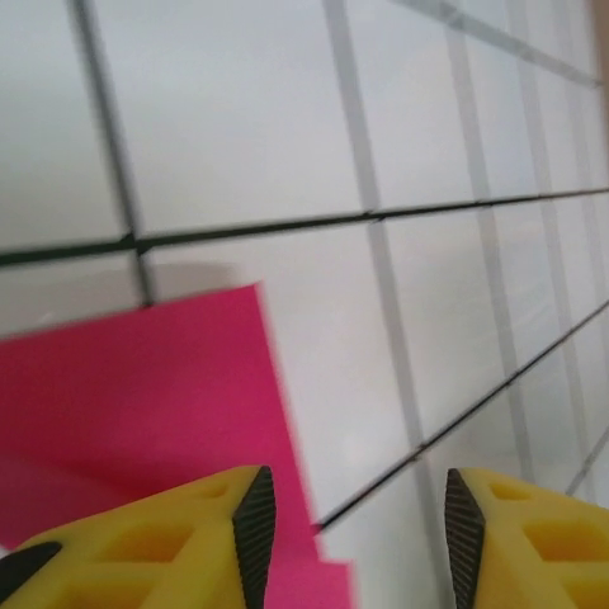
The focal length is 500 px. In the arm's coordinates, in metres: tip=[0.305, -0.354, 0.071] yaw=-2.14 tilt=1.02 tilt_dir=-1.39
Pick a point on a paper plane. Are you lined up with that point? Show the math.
Paper plane: at (103, 393)
Where the gripper would land if lowered straight down: (184, 460)
Offset right in the picture ≈ -0.023 m
Offset up in the picture ≈ 0.017 m
Picture right, in the arm's axes = (cos(yaw), sin(yaw)) = (cos(-2.14), sin(-2.14)) = (-0.539, -0.842)
Picture up, in the arm's axes = (-sin(yaw), cos(yaw)) = (0.842, -0.539)
Move = offset right · picture right + offset up · picture up = -0.023 · (-0.539, -0.842) + 0.017 · (0.842, -0.539) = (0.027, 0.010) m
New position = tip + move = (0.305, -0.354) + (0.027, 0.010) = (0.332, -0.344) m
Distance to move = √(0.027² + 0.010²) = 0.029 m
Lined up (within 0.02 m)? 0.029 ≥ 0.02, so no
